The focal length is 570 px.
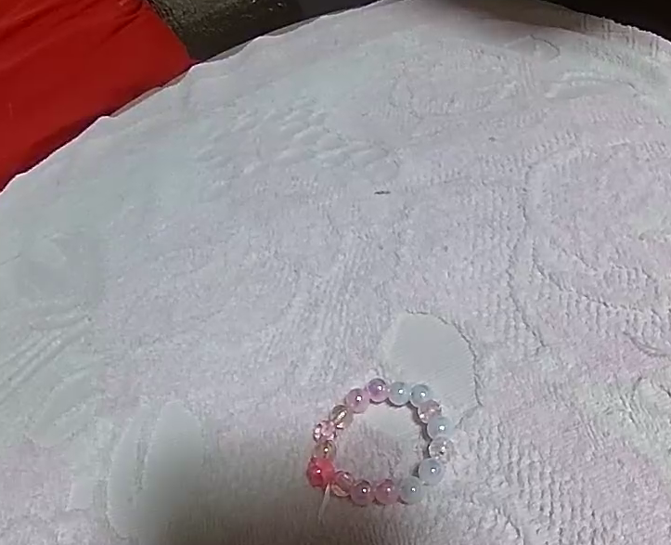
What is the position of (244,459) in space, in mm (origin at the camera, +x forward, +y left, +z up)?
(182, 30, -62)

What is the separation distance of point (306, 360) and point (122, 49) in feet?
2.030

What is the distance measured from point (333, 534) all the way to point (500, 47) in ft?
1.069

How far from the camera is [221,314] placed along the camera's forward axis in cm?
23.8

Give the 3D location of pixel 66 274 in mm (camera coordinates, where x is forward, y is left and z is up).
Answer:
(319, 160, 5)

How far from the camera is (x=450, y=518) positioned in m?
0.148

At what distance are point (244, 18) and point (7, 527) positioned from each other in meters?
0.876

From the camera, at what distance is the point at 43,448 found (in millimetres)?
212

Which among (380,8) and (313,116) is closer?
(313,116)

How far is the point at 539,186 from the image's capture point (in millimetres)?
238

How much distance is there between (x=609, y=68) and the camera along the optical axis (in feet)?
1.001

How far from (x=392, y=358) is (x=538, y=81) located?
21.0cm

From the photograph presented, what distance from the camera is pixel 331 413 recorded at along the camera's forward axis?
18.6cm

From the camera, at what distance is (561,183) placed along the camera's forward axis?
23.6 centimetres

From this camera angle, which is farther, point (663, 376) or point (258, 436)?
point (258, 436)

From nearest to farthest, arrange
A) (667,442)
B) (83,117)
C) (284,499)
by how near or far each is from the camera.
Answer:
(667,442) → (284,499) → (83,117)

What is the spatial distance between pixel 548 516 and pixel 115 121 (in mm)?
518

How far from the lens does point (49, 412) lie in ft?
0.748

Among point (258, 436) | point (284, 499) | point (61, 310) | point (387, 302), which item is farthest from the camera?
point (61, 310)

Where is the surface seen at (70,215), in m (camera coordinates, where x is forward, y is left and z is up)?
(0.384, 0.187, 0.050)

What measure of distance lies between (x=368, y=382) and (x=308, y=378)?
0.023m

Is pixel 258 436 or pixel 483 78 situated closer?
pixel 258 436

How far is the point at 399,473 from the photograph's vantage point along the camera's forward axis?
163 millimetres
